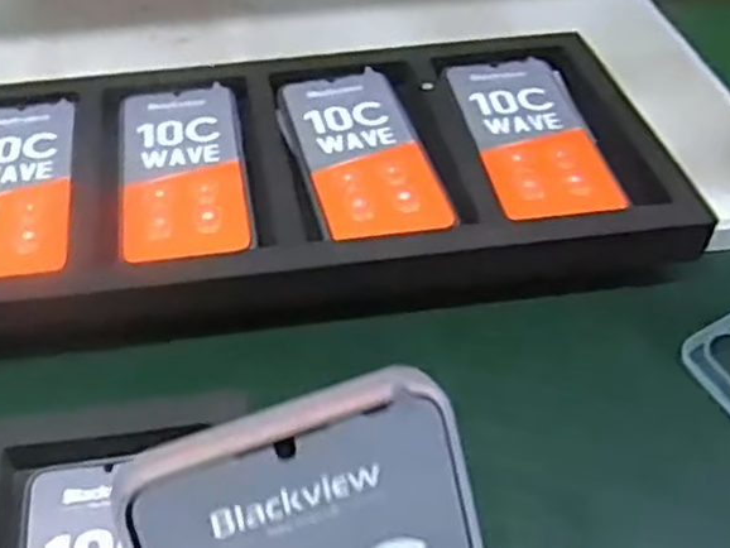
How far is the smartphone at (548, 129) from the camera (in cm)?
56.3
